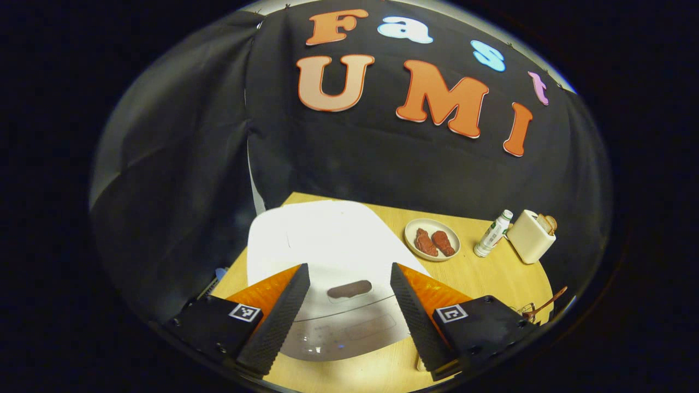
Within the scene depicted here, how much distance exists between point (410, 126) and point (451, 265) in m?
0.56

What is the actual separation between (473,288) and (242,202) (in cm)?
110.0

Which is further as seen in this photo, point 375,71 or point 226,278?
point 375,71

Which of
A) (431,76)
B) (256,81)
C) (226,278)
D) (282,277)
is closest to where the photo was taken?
(282,277)

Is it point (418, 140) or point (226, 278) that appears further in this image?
point (418, 140)

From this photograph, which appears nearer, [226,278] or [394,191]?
[226,278]

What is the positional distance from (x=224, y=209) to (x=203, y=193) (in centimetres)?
17.5

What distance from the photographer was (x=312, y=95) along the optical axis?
571mm

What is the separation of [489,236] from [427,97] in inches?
22.88

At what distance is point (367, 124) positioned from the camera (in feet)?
1.92

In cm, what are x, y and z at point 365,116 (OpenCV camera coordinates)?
(4.8, -33.2, 57.1)

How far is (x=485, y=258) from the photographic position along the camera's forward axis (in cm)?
46.9

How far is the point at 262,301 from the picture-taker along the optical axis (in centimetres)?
8.2

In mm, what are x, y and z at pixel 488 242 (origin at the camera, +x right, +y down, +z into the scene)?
(466, 175, 441)

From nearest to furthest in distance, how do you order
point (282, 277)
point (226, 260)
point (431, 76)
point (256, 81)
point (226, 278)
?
point (282, 277) → point (226, 278) → point (431, 76) → point (256, 81) → point (226, 260)

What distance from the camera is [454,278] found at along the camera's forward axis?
0.41 m

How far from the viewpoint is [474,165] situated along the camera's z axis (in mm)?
592

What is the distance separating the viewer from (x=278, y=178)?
0.86 meters

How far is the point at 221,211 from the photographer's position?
66.2 cm

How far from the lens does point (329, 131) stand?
0.63m

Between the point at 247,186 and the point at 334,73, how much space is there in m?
0.76

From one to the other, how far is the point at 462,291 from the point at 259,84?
120.9cm

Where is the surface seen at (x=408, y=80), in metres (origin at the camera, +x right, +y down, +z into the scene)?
(0.196, -0.460, 0.454)
